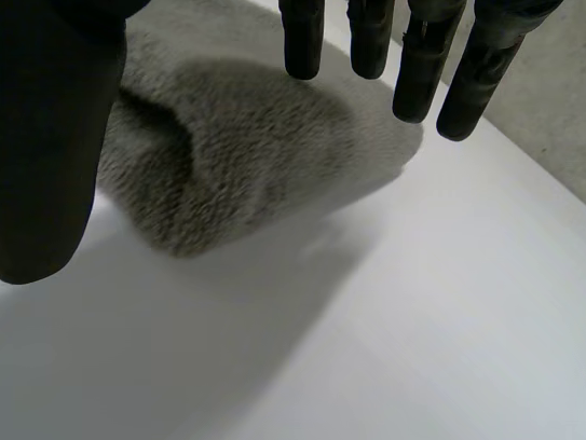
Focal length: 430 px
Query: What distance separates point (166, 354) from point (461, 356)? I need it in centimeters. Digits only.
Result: 14.7
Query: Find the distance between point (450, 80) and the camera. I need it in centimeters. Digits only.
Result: 62.3
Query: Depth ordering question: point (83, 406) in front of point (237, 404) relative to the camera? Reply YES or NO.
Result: YES.
